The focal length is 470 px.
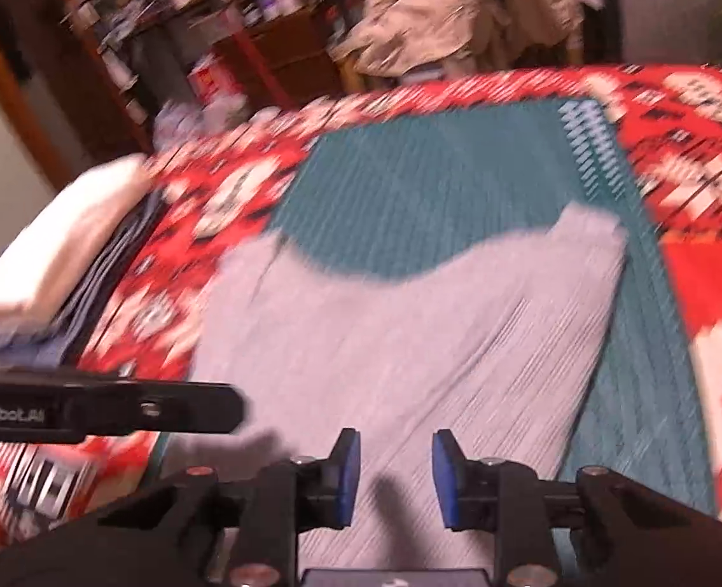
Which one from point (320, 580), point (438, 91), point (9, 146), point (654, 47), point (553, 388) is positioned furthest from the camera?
point (9, 146)

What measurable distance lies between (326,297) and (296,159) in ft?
0.850

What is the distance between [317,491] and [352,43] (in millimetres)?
1296

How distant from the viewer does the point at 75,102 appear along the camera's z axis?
2.453 m

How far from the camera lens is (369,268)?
32.5 cm

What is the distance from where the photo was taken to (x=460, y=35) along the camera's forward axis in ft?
3.174

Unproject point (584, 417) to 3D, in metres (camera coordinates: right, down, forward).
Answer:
(0.105, 0.058, 0.201)

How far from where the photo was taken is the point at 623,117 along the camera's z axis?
376 millimetres

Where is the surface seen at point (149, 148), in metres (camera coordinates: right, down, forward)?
(-1.144, -0.790, 2.302)

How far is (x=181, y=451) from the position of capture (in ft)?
0.822

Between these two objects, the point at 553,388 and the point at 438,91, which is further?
the point at 438,91

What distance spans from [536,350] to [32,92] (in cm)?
354.9

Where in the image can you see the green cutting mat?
(444,180)

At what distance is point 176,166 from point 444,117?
1.278ft

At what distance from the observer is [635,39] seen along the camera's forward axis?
1271 millimetres

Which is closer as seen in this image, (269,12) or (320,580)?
(320,580)

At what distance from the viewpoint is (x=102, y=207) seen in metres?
0.460

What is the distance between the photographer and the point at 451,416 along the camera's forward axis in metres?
0.202
